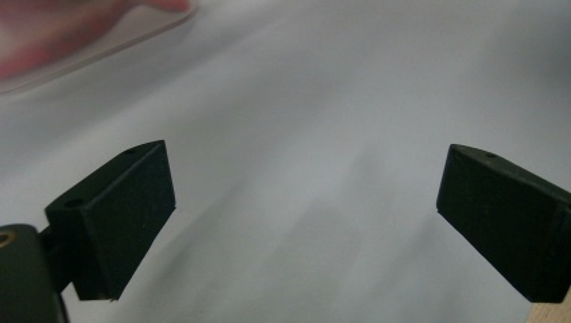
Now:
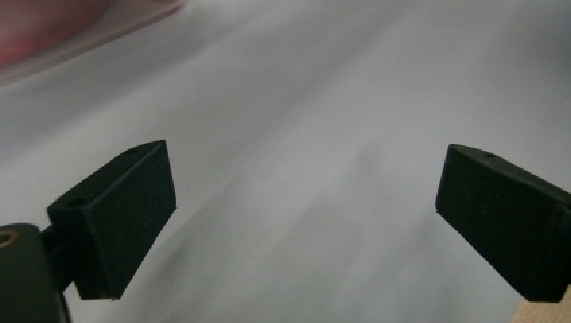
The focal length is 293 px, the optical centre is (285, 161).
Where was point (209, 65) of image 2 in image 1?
[215, 72]
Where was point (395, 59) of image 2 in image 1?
[398, 66]
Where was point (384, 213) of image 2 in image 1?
[388, 218]
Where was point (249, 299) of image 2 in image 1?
[251, 303]
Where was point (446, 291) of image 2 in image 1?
[451, 298]
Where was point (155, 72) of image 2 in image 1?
[162, 79]
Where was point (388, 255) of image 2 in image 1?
[392, 260]
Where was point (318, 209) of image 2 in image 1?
[321, 214]
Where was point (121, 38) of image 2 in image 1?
[131, 47]
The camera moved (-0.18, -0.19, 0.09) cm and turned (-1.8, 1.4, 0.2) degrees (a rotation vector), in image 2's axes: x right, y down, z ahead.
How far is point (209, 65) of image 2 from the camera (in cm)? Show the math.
Match in image 1: (215, 72)
Lens distortion: small
Corrected for the turn = (215, 72) rotated by (1.8, -1.4, -0.2) degrees = (206, 62)
Parallax in x = 206 − 209 = -3 px, too small to triangulate
Depth by eye ≈ 15.7 cm
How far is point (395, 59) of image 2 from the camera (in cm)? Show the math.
Match in image 1: (398, 66)
Lens distortion: small
Corrected for the turn = (398, 66) rotated by (1.8, -1.4, -0.2) degrees = (391, 56)
Parallax in x = 391 − 395 = -4 px, too small to triangulate
Depth by eye ≈ 17.1 cm
